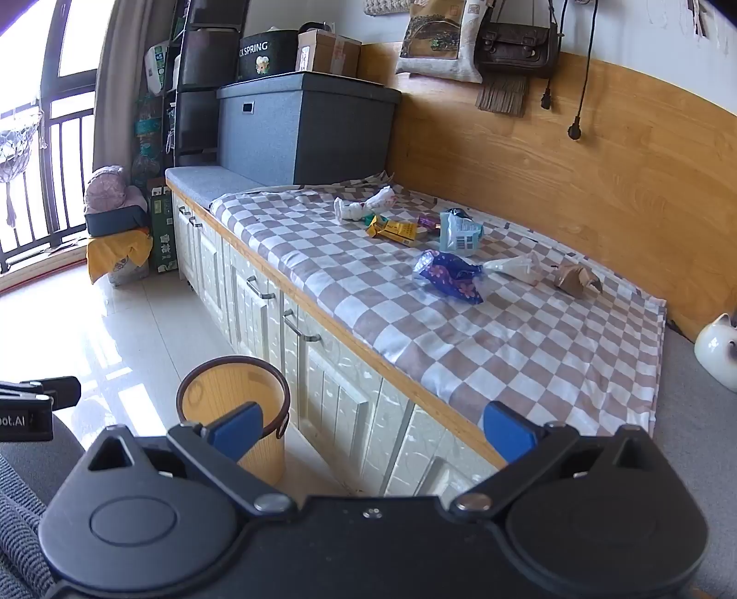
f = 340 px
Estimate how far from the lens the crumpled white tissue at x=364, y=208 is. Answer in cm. 75.7
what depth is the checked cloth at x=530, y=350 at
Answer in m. 0.428
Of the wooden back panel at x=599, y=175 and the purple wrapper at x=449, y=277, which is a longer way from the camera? wooden back panel
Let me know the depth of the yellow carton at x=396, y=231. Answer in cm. 66.5
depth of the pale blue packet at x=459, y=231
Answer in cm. 66.6
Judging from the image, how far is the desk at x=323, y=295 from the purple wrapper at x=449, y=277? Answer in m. 0.187
